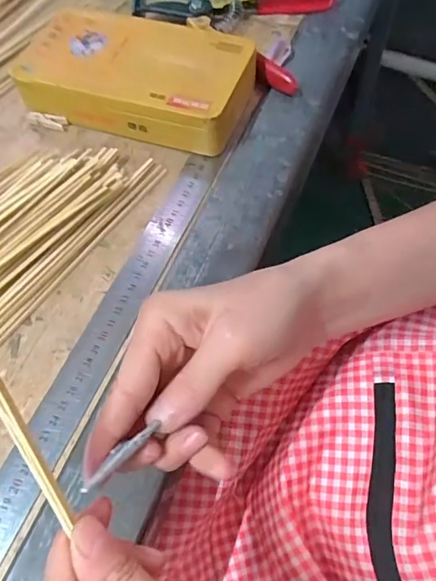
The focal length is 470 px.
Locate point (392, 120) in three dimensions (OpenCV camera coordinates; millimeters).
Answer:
(421, -405, 1110)

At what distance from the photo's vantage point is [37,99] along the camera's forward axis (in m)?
0.40

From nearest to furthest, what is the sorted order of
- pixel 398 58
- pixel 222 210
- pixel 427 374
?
pixel 427 374, pixel 222 210, pixel 398 58

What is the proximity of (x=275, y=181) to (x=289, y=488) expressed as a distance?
0.746 ft

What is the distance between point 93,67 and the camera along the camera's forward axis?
393 millimetres

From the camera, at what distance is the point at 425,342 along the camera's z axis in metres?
0.33

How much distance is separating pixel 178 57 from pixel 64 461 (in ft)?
1.06

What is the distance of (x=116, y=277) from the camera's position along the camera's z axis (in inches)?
13.13

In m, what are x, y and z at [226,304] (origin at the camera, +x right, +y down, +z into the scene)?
(0.005, 0.007, 0.221)

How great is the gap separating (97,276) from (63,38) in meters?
0.22

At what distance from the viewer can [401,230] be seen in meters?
0.28

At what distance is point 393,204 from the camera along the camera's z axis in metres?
1.28

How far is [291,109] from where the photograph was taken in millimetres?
409

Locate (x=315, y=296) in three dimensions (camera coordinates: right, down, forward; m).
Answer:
(0.053, 0.004, 0.244)

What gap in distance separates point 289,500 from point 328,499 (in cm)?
2.7

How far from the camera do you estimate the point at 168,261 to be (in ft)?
1.10

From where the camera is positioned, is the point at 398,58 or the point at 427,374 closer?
the point at 427,374

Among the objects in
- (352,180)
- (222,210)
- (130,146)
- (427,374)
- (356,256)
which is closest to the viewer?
(356,256)

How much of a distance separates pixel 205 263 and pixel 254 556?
0.21 metres

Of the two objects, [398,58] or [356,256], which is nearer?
[356,256]

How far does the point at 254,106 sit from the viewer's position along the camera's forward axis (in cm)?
41.4

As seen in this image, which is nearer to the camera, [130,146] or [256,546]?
[256,546]

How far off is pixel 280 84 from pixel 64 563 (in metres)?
0.39
